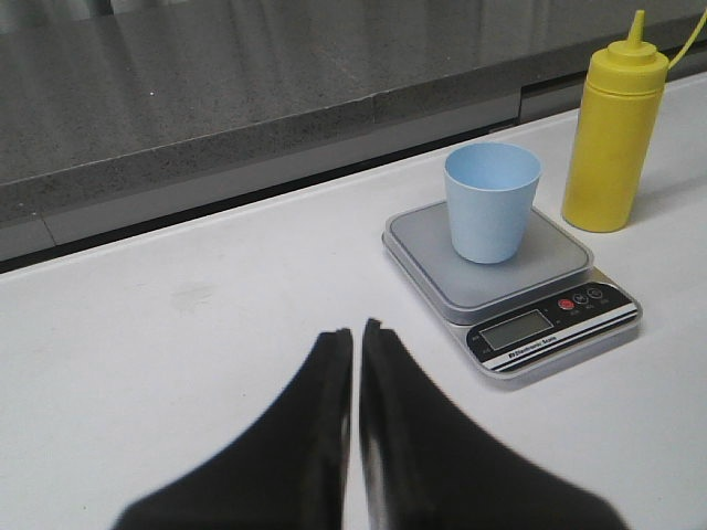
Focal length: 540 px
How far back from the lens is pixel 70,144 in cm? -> 57.8 cm
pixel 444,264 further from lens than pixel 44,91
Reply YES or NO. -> NO
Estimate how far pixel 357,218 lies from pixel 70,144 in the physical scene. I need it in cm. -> 31.4 cm
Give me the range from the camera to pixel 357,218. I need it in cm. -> 59.2 cm
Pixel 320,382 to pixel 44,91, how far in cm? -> 76.8 cm
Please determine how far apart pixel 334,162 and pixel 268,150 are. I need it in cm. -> 8.9 cm
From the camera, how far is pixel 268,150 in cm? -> 60.2 cm
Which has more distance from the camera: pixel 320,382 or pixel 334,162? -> pixel 334,162
